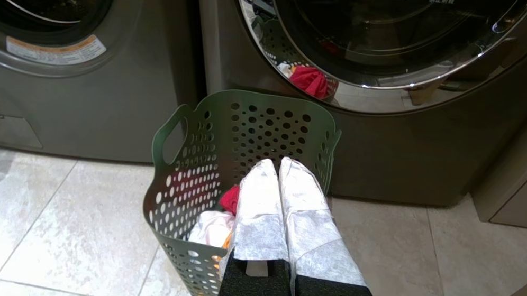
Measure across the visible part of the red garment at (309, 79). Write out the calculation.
Real span ≈ 7.4 cm
Endpoints: (294, 70), (326, 89)
Span in pixels = sqrt((326 - 294)^2 + (89 - 70)^2) = 37 px
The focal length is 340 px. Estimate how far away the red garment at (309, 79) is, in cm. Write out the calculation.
Distance from the camera = focal length * real span / span in pixels = 340 * 7.4 / 37 = 68.0 cm
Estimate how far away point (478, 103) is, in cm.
66.6
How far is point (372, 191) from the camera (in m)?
0.89
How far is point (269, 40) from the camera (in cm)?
63.4
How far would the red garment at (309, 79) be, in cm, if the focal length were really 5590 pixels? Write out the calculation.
Distance from the camera = focal length * real span / span in pixels = 5590 * 7.4 / 37 = 1118.0 cm
